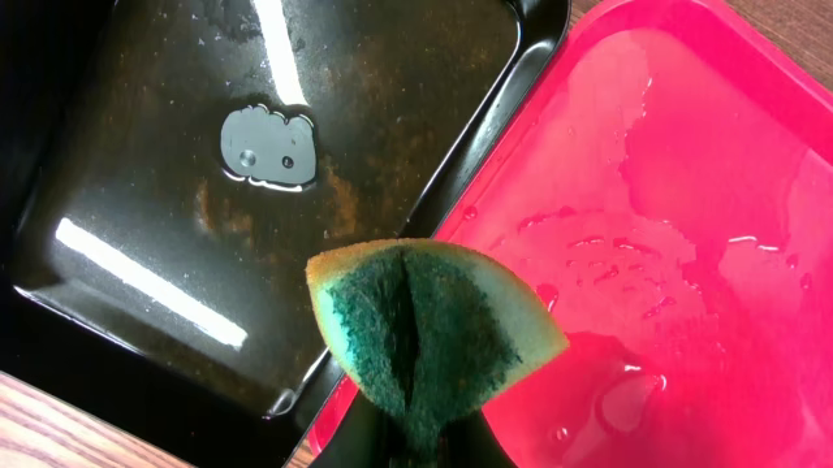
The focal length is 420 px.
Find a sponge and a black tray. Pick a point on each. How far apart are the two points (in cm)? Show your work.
Sponge: pixel (437, 326), depth ≈ 7.1 cm
Black tray: pixel (215, 427), depth ≈ 22.3 cm
Gap across the image ≈ 14.1 cm
Depth gap = 22.3 - 7.1 = 15.2 cm
Total distance = √(gap across the image² + depth gap²) = √(14.1² + 15.2²) = 20.7 cm
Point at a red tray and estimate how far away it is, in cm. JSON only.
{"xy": [646, 200], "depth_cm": 21.6}
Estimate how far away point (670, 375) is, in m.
0.237
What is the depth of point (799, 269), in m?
0.224
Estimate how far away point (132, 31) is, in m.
0.197
